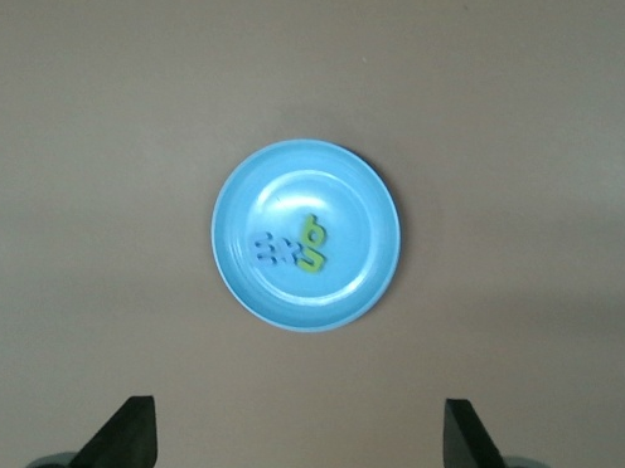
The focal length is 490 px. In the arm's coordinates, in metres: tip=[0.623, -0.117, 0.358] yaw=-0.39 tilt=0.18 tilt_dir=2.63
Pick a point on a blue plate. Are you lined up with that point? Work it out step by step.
Blue plate: at (305, 223)
Where the gripper would land: (379, 279)
Error right in the picture ≈ -0.077 m
Error up in the picture ≈ 0.059 m
Picture right, in the arm's axes = (cos(yaw), sin(yaw)) = (cos(-0.39), sin(-0.39)) = (0.925, -0.380)
Picture up, in the arm's axes = (-sin(yaw), cos(yaw)) = (0.380, 0.925)
Move = error right · picture right + error up · picture up = -0.077 · (0.925, -0.380) + 0.059 · (0.380, 0.925) = (-0.049, 0.084) m
New position = tip + move = (0.623, -0.117) + (-0.049, 0.084) = (0.574, -0.033) m
Length of the move = √((-0.049)² + 0.084²) = 0.097 m
Lined up (within 0.02 m)? 0.097 ≥ 0.02, so no
